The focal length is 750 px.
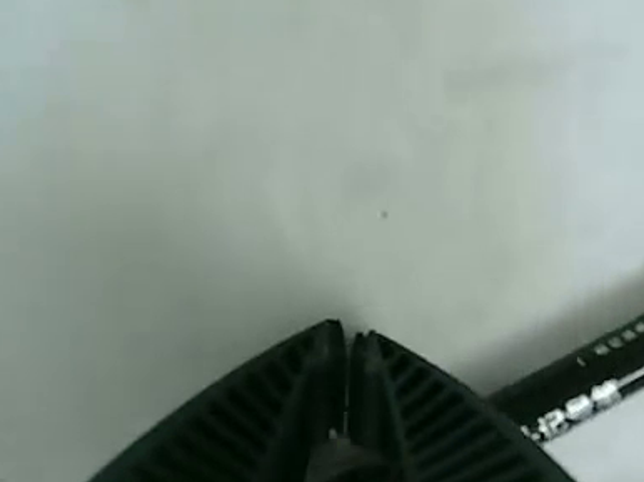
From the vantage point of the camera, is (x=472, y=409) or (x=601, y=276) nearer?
(x=472, y=409)

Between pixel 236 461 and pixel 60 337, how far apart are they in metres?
0.054

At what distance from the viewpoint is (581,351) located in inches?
5.62

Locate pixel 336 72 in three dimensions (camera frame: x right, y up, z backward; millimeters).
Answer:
(3, 31, -137)

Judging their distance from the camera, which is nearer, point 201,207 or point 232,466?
point 232,466

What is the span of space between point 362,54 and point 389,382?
60 mm

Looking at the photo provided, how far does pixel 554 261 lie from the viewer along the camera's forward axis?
0.144 meters

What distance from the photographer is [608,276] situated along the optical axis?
0.146 metres

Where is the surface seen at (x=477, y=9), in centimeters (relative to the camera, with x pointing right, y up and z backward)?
(2.9, 4.3, -13.8)

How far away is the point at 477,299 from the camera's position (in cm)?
14.4

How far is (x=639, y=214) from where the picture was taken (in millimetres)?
145

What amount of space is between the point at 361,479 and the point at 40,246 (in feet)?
0.226

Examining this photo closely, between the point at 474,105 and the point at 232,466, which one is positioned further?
the point at 474,105

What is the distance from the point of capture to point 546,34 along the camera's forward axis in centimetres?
13.9

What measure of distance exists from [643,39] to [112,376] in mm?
118

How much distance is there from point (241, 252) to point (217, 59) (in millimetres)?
35

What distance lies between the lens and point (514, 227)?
14.3cm

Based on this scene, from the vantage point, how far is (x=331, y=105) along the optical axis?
13.7 centimetres

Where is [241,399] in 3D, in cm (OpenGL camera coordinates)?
(-1.2, -2.3, -11.1)

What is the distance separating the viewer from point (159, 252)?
0.452 ft

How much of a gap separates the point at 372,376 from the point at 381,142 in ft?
0.148
